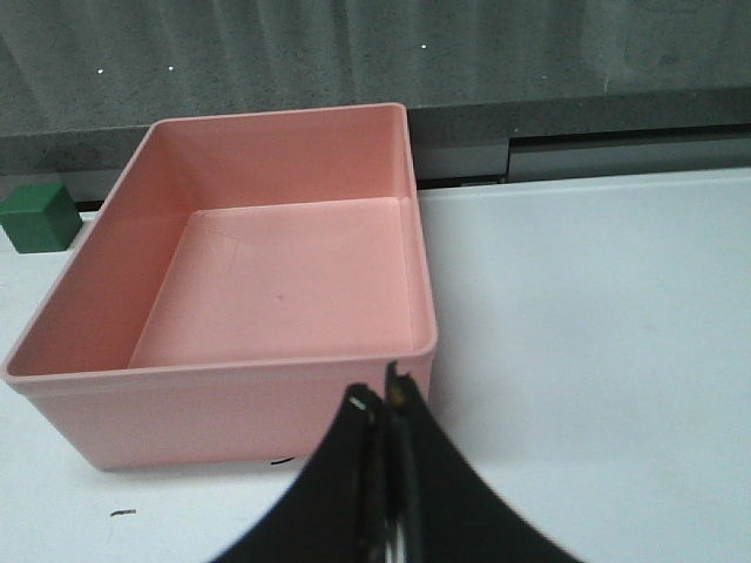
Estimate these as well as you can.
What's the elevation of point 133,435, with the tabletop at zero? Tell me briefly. Its height is 4.2 cm.
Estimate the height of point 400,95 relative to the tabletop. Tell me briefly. It's 9.2 cm up.
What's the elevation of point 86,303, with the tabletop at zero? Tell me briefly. Its height is 7.3 cm.
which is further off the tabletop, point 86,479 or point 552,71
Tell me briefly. It's point 552,71.
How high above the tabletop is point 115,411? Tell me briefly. Its height is 6.7 cm.
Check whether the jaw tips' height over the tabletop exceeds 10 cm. yes
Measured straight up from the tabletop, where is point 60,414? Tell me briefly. It's 6.8 cm up.
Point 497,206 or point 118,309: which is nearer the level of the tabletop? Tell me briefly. It's point 497,206.
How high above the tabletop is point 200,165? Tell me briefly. Its height is 5.6 cm.
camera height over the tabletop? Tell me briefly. It's 33.0 cm up.
